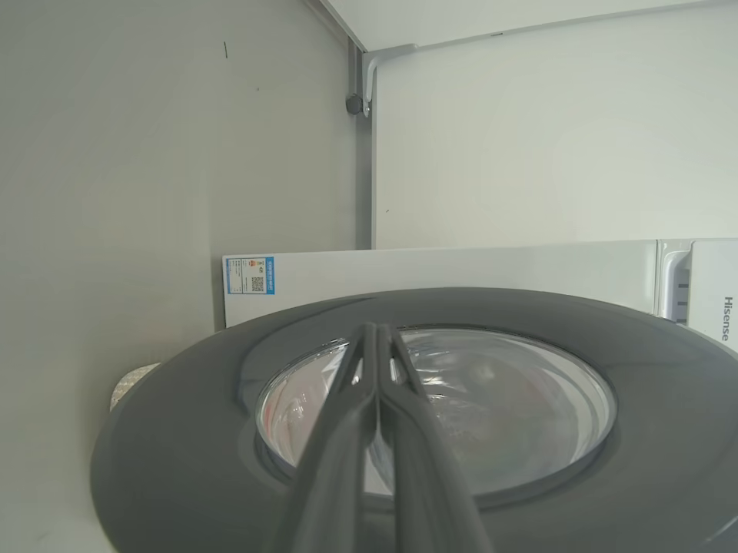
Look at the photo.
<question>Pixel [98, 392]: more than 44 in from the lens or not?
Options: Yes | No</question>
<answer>No</answer>
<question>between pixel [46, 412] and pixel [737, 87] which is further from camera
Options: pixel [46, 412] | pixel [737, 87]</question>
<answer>pixel [737, 87]</answer>
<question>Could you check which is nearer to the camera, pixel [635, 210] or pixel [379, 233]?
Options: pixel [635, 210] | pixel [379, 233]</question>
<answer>pixel [635, 210]</answer>
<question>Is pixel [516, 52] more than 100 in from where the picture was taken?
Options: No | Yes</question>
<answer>No</answer>
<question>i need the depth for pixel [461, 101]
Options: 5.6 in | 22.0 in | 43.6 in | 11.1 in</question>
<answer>43.6 in</answer>
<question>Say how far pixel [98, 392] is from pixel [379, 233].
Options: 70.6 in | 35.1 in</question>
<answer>35.1 in</answer>
